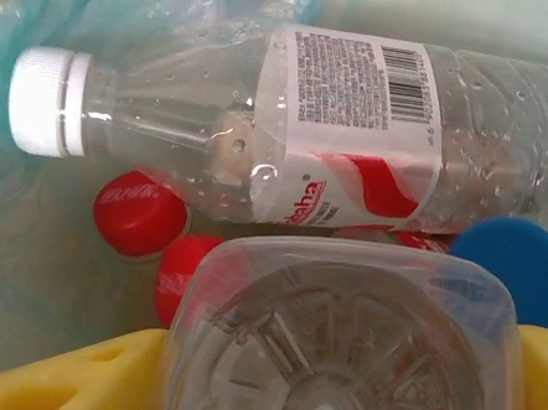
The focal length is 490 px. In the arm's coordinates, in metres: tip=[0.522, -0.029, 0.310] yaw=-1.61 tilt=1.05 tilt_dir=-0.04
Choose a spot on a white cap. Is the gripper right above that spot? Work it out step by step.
White cap: pixel (48, 79)
Spot straight below the gripper: (337, 352)
Error right in the picture ≈ -0.079 m
Error up in the picture ≈ 0.074 m
Picture right, in the arm's axes = (cos(yaw), sin(yaw)) = (cos(-1.61), sin(-1.61)) = (-0.039, -0.999)
Picture up, in the arm's axes = (-sin(yaw), cos(yaw)) = (0.999, -0.039)
Move = error right * picture right + error up * picture up = -0.079 * (-0.039, -0.999) + 0.074 * (0.999, -0.039) = (0.077, 0.076) m
Goal = tip + move = (0.522, -0.029) + (0.077, 0.076) = (0.599, 0.047) m
Distance to move = sqrt(0.077^2 + 0.076^2) = 0.108 m
Lined up (within 0.02 m)? 0.108 >= 0.02, so no
